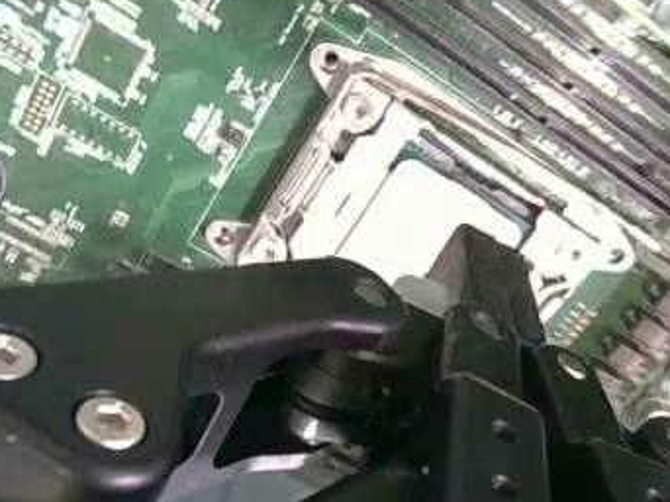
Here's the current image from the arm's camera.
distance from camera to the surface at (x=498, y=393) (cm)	10
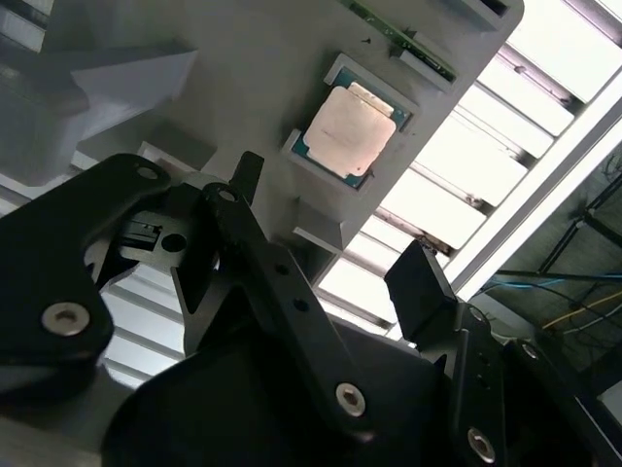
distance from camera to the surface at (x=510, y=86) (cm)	23
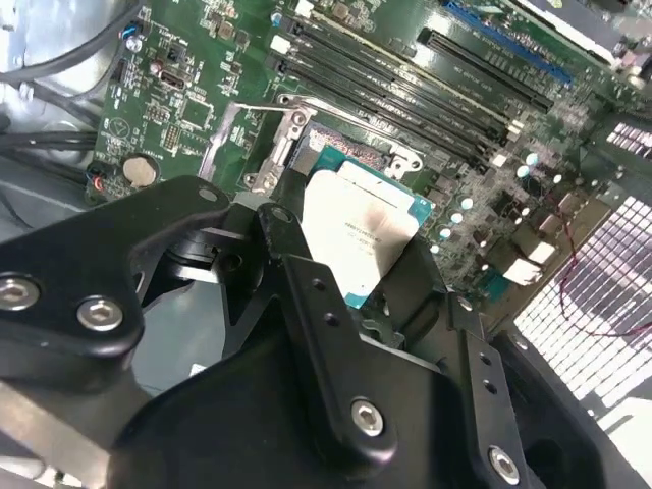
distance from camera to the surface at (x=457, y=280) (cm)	33
